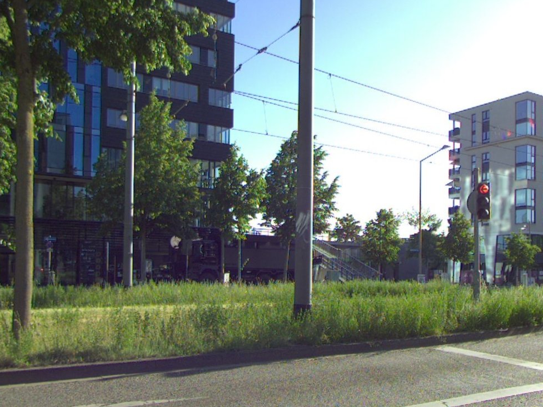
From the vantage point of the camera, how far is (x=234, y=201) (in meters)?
21.2

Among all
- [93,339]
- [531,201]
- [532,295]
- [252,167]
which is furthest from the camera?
[531,201]

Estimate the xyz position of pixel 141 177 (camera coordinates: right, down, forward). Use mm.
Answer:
(-7360, -1378, 31004)

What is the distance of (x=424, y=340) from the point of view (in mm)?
9901

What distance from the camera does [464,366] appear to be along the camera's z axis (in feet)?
25.4

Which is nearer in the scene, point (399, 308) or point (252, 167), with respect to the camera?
point (399, 308)

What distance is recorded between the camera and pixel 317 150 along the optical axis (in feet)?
124

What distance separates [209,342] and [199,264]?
28.3m

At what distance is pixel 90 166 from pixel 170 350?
23577mm

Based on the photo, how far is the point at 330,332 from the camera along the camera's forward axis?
30.5 ft

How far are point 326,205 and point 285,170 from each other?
3544 mm

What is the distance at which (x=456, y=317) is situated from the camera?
11.5 m

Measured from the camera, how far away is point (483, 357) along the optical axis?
8.44 metres

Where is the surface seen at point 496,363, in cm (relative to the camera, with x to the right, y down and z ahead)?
(328, 226, 791)

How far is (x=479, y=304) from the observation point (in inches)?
460

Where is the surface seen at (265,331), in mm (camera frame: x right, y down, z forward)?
(-105, 1996, 8764)

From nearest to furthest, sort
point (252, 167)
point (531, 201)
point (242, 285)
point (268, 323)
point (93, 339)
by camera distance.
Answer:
point (93, 339) → point (268, 323) → point (242, 285) → point (252, 167) → point (531, 201)

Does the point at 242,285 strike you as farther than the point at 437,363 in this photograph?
Yes

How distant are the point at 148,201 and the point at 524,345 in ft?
76.5

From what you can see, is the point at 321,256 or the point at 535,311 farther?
the point at 321,256

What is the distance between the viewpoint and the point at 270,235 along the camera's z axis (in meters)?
39.1

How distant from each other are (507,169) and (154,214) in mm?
60090

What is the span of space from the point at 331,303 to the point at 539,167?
75.3m
